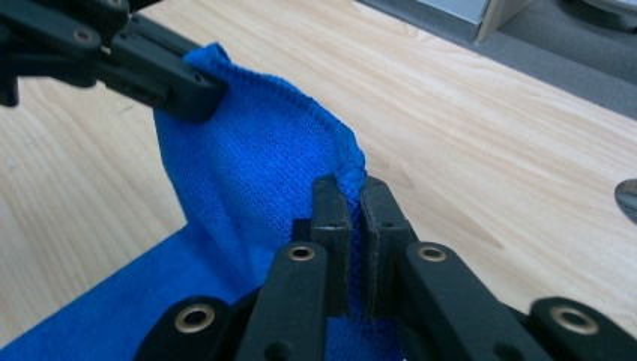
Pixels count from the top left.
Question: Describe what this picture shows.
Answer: Black gripper jaws hold a blue cloth above a light wooden table, while another black gripper reaches the cloth from the upper left.

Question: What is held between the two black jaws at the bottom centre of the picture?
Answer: It is a blue cloth.

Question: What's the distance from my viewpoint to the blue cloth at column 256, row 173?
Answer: 13.6 cm

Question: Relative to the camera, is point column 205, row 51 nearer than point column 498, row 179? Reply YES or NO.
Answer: YES

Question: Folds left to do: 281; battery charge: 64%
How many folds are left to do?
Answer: There are 281 folds left to do.

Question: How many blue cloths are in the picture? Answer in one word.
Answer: One

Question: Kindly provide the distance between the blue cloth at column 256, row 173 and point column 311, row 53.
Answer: 25.6 cm

